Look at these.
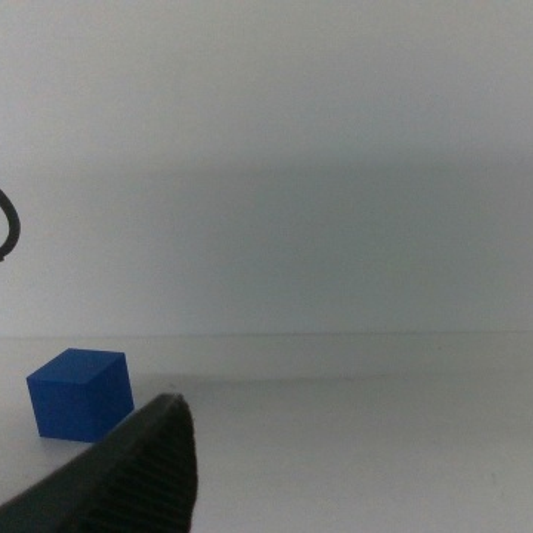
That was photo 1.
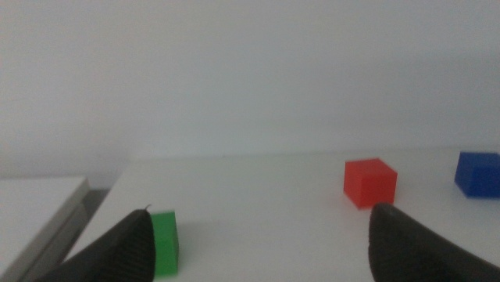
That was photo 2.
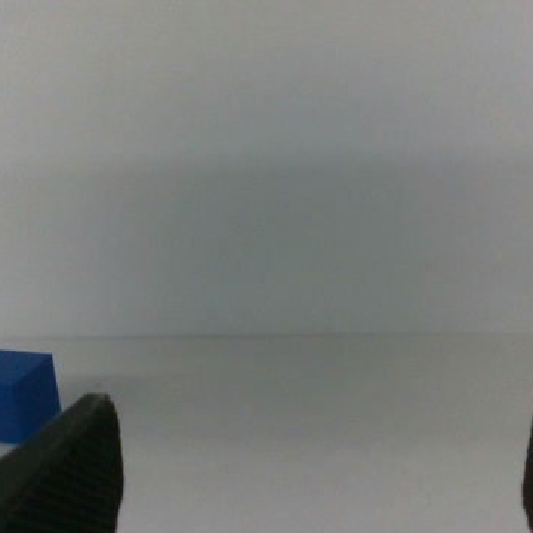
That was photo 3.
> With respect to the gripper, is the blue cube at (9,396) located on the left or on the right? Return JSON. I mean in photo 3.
{"estimate": "left"}
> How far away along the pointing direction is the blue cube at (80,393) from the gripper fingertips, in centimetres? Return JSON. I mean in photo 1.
{"estimate_cm": 31.9}
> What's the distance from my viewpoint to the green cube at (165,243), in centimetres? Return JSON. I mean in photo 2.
{"estimate_cm": 35.4}
